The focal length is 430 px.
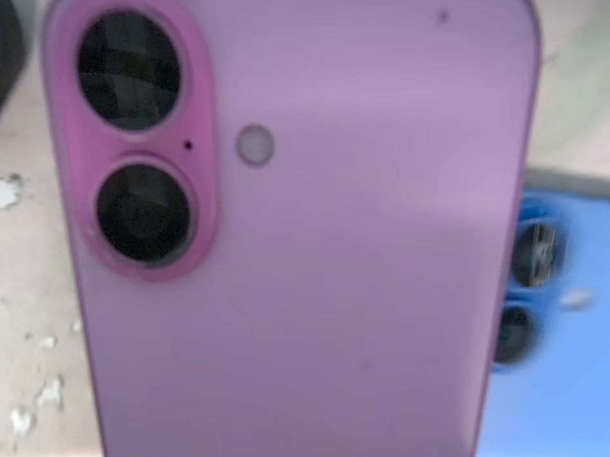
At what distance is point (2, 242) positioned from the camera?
9.5cm

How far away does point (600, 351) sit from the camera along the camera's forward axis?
0.358 feet

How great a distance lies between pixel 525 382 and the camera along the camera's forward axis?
0.109m

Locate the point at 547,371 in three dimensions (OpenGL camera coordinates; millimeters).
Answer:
(60, -34, -109)

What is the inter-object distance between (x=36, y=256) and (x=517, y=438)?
126mm

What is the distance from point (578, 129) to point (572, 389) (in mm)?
59

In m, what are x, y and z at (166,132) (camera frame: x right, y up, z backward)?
(-0.019, 0.012, -0.061)

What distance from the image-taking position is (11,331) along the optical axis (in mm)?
99

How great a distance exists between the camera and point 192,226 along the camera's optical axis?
0.208 ft

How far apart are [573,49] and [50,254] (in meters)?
0.123

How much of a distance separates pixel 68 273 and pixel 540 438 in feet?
0.410

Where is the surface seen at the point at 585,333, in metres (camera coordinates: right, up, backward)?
(0.068, -0.025, -0.108)

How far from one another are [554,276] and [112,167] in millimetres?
95

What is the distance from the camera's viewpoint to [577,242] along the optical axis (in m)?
0.103

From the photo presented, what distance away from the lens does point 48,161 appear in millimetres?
94

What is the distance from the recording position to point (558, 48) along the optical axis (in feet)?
0.334

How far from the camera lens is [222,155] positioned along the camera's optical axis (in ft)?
0.209

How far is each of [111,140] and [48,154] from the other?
43 mm
